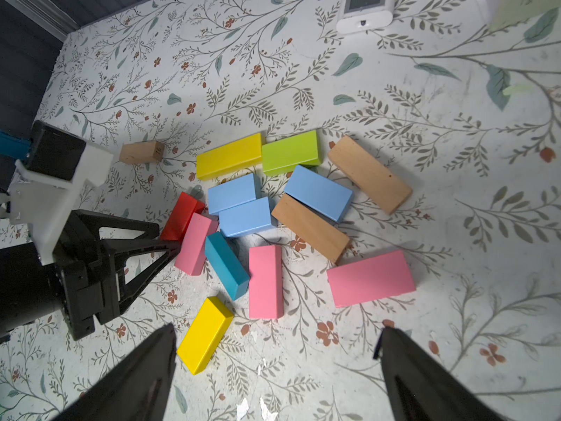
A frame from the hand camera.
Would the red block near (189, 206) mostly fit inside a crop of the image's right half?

No.

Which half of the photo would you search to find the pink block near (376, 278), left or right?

Right.

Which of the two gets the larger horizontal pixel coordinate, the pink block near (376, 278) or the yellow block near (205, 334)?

The pink block.

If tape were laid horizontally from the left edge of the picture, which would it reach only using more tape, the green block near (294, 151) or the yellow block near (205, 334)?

The green block.

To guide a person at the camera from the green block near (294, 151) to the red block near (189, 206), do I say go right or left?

Left.

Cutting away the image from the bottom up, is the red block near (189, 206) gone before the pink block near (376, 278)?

No.

